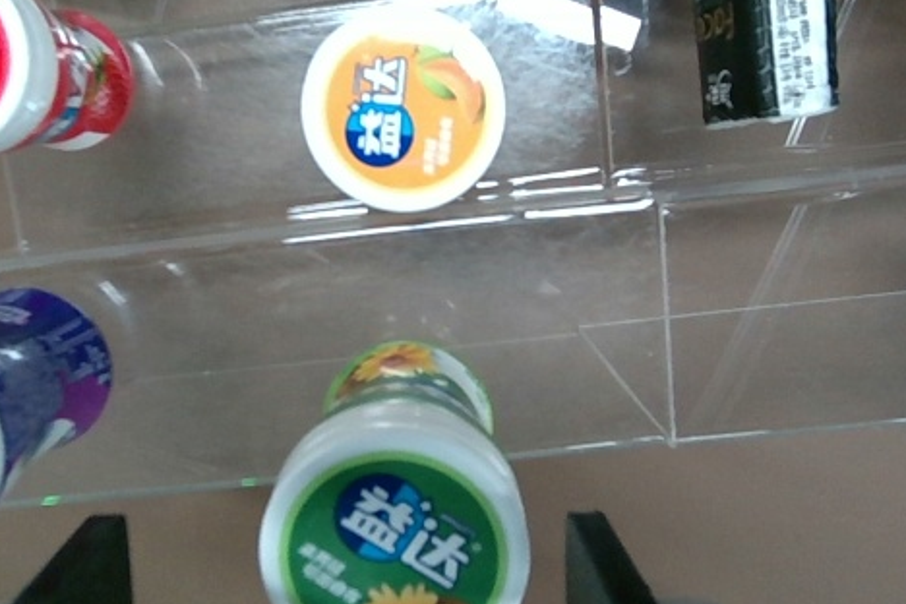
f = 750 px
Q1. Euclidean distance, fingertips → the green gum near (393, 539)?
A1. around 1 cm

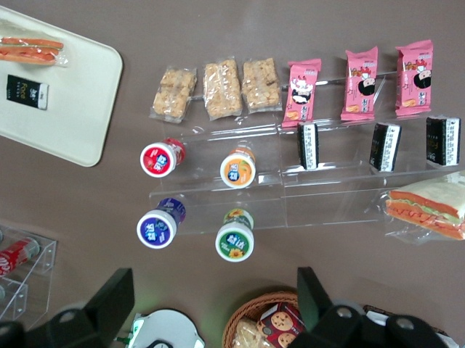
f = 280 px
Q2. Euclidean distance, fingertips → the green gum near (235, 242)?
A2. around 25 cm

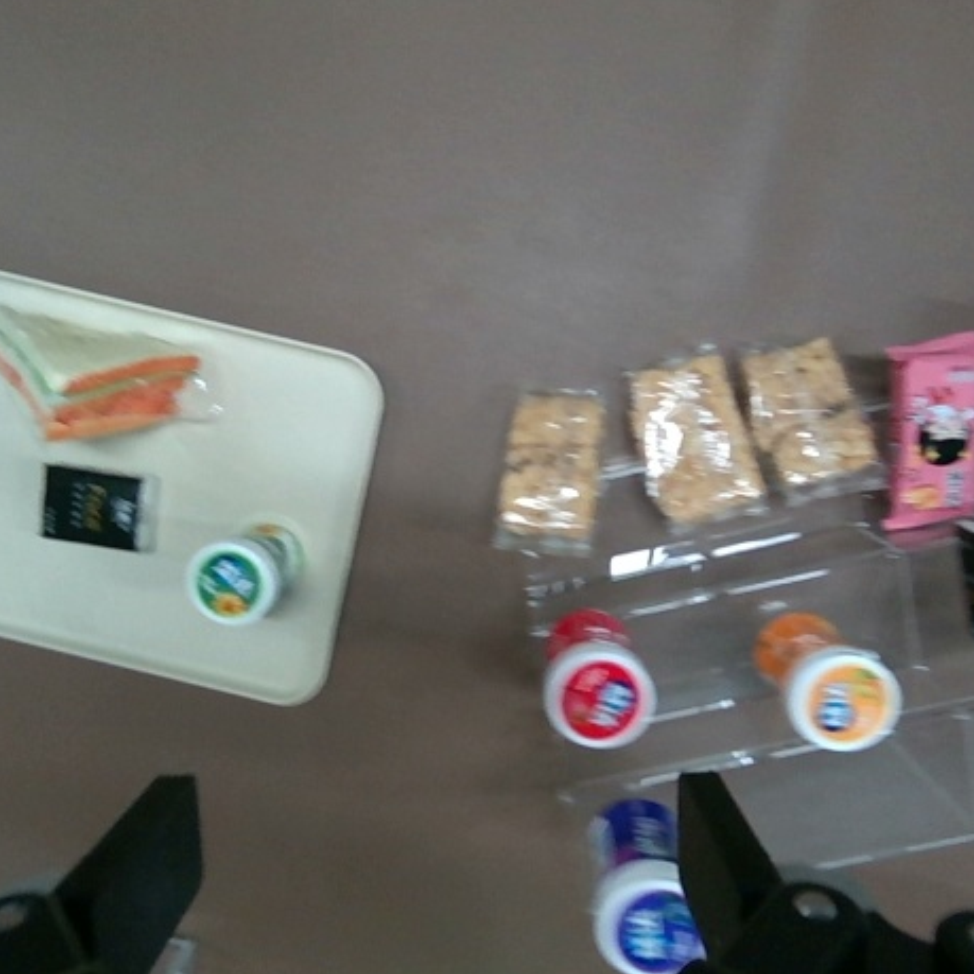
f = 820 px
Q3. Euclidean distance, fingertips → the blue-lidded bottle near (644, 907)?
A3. around 28 cm

